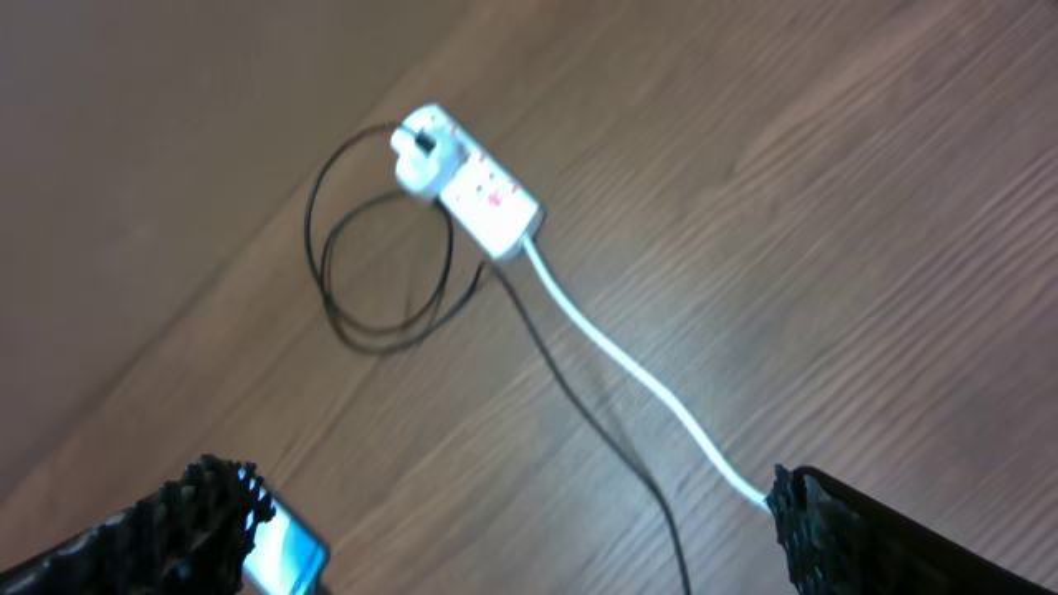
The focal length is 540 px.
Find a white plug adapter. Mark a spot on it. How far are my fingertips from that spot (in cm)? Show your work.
Where the fingertips would meet: pixel (523, 492), depth ≈ 9.5 cm
White plug adapter: pixel (453, 172), depth ≈ 55.2 cm
Ahead = object depth − fingertip depth = 55.2 − 9.5 = 45.7 cm
Right of the fingertips ≈ -7.2 cm
Down from the fingertips ≈ -16.1 cm
Total distance = √(ahead² + right² + down²) = √(45.7² + (-7.2)² + (-16.1)²) = 49.0 cm
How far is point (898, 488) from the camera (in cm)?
38.4
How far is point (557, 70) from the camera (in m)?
0.571
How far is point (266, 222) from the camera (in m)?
0.678
